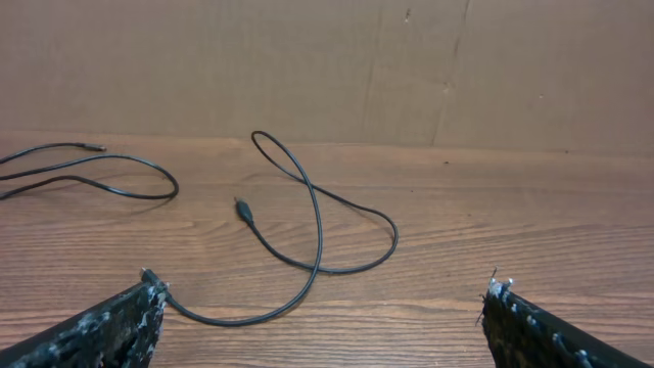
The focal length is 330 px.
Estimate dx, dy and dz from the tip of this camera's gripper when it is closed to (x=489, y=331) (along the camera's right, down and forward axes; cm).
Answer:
(4.7, 0.8, -0.2)

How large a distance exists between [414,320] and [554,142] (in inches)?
23.34

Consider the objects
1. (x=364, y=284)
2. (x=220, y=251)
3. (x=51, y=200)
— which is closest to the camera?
(x=364, y=284)

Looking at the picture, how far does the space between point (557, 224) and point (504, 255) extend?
132 mm

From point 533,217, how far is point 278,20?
18.90 inches

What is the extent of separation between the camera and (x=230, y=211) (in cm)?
41.2

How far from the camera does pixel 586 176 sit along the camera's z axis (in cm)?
60.0

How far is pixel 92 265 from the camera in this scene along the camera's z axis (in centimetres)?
31.7

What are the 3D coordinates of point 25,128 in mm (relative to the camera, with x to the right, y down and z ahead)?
(-516, -96, 559)

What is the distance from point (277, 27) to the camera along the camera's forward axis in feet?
1.721

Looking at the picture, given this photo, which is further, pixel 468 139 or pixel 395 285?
pixel 468 139

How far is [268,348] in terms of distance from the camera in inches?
10.25

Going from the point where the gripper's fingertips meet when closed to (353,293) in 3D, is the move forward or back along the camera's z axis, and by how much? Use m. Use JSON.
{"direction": "forward", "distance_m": 0.220}

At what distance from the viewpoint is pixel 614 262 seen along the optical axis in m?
0.391

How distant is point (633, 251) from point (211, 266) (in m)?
0.506

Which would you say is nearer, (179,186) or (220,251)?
(220,251)

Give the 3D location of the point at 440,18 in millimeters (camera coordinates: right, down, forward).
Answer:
(186, -274, 546)

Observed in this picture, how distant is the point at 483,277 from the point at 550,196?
262 mm

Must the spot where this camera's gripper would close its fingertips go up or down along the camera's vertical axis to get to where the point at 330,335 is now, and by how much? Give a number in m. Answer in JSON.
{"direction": "down", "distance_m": 0.092}

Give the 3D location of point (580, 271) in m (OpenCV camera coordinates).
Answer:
(0.285, 0.098, 0.371)

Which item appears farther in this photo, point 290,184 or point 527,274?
point 290,184

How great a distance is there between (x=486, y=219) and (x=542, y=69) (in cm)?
35.4

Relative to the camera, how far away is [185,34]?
1.693 feet

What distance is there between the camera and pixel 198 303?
290 millimetres

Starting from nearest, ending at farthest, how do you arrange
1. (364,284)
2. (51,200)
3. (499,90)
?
(364,284)
(51,200)
(499,90)

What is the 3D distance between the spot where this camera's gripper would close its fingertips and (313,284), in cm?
23.5

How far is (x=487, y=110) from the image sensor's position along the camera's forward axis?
2.081ft
